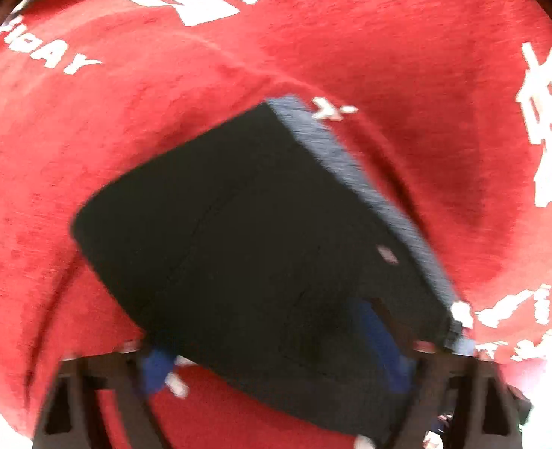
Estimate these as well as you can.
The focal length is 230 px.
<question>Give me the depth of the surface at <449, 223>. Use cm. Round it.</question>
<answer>26</answer>
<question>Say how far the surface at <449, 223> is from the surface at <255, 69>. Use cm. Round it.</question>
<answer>31</answer>
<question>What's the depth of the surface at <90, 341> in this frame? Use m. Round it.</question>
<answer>0.10</answer>
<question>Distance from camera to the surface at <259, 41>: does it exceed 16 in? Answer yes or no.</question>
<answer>no</answer>
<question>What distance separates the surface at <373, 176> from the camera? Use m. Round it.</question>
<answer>0.25</answer>
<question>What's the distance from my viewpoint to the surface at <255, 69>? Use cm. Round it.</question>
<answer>20</answer>
